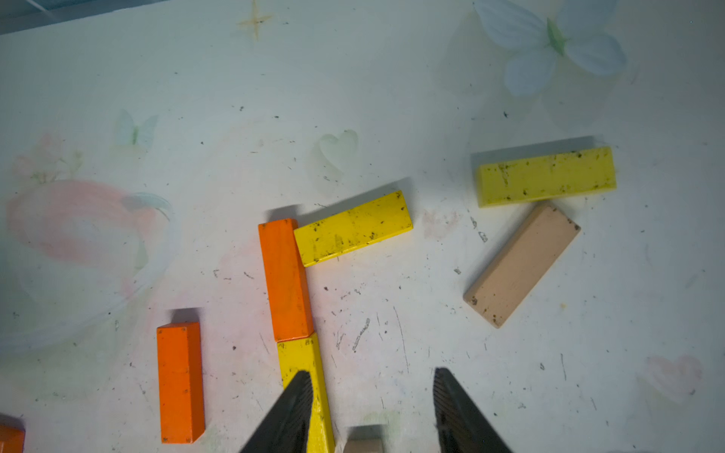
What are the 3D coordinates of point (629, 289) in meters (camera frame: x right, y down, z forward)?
(0.197, 0.038, 0.189)

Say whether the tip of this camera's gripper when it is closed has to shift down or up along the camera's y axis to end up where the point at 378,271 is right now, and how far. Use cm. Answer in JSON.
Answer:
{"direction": "up", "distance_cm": 2.2}

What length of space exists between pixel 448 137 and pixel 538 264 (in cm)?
11.4

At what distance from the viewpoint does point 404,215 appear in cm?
19.5

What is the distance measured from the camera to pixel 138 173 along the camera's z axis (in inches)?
9.59

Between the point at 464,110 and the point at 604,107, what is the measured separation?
0.105 meters

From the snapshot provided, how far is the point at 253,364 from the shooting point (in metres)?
0.220

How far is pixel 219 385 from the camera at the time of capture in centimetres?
22.4

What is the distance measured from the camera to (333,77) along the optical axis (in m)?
0.224

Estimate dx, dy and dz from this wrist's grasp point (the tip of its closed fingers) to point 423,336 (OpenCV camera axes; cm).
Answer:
(4.5, 2.5, 10.8)

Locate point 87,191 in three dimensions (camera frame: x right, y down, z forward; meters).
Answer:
(-0.273, -0.039, 0.250)

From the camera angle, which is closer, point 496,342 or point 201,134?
point 496,342

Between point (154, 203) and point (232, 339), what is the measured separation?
5.53 inches

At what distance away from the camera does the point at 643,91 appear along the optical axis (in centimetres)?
19.5

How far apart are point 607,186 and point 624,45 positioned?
110mm

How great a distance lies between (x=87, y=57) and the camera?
257 millimetres

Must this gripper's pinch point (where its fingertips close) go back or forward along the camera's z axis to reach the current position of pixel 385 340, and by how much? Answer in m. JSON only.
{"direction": "forward", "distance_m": 0.111}

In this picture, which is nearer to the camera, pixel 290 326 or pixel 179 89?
pixel 290 326

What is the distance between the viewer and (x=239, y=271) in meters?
0.226

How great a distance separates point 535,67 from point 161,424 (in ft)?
1.350

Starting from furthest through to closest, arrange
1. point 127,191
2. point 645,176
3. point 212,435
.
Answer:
point 127,191, point 212,435, point 645,176

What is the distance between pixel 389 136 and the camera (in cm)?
21.5

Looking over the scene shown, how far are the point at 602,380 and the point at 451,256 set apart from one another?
0.137 meters

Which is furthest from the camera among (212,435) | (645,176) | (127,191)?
(127,191)

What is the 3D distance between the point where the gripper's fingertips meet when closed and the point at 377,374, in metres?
0.123

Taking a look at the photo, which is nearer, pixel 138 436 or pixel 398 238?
pixel 398 238

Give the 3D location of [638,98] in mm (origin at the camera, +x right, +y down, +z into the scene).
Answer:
(209, -97, 195)
